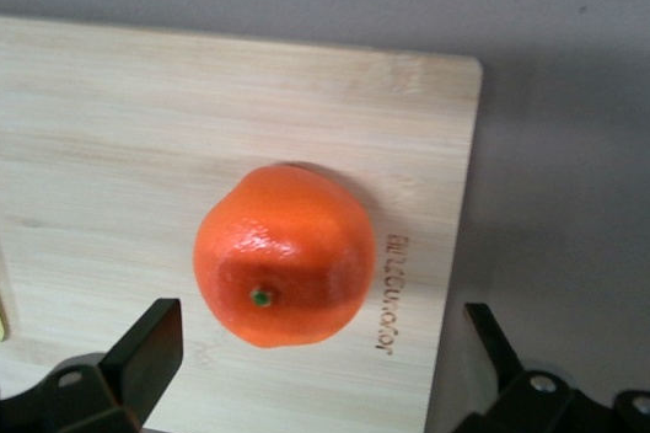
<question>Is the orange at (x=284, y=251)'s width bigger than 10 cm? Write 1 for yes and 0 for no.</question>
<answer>0</answer>
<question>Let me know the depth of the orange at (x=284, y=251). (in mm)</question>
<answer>approx. 177 mm</answer>
